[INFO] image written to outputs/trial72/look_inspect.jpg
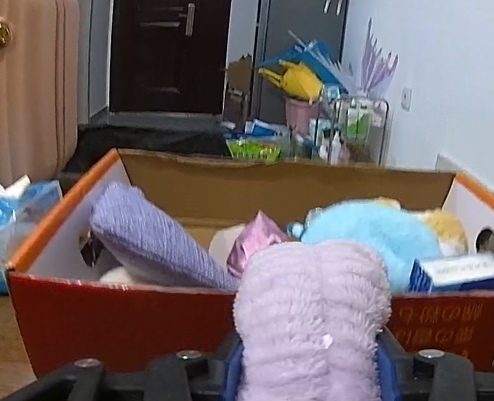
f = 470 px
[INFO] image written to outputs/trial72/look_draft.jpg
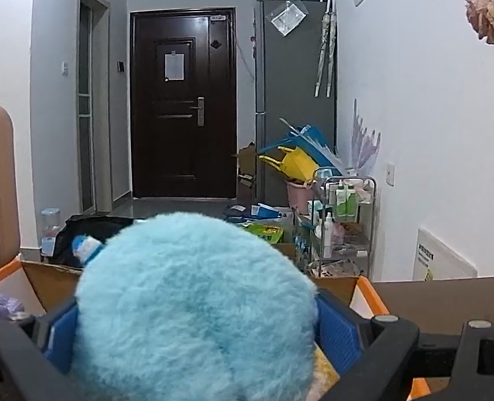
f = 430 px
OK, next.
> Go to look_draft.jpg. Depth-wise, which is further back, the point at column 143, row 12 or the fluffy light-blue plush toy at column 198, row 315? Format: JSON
{"estimate": "point at column 143, row 12"}
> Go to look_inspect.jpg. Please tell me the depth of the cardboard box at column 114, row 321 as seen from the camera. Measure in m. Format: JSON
{"estimate_m": 0.21}
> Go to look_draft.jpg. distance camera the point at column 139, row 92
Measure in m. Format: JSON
{"estimate_m": 4.46}
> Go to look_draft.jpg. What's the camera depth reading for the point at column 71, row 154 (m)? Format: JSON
{"estimate_m": 3.13}
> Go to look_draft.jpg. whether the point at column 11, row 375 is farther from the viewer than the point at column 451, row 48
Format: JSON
{"estimate": false}
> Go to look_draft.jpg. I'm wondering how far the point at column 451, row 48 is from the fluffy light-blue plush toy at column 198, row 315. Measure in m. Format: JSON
{"estimate_m": 1.24}
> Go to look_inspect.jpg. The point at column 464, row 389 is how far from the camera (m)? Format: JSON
{"estimate_m": 0.08}
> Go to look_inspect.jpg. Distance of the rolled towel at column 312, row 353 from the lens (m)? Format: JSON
{"estimate_m": 0.11}
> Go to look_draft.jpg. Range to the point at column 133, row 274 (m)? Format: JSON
{"estimate_m": 0.11}
